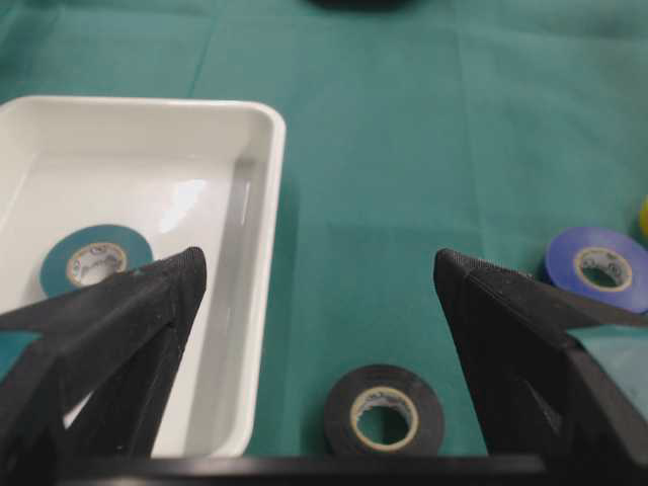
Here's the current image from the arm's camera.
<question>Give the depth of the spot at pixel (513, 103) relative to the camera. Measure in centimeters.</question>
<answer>57.1</answer>
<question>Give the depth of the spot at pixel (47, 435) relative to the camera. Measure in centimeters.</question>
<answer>9.1</answer>
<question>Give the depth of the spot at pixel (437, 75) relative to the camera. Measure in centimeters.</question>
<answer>59.7</answer>
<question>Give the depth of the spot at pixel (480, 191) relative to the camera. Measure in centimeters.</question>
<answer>50.1</answer>
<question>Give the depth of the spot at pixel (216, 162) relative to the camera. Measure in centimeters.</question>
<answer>51.8</answer>
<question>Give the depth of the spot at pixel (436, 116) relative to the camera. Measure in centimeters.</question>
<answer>55.8</answer>
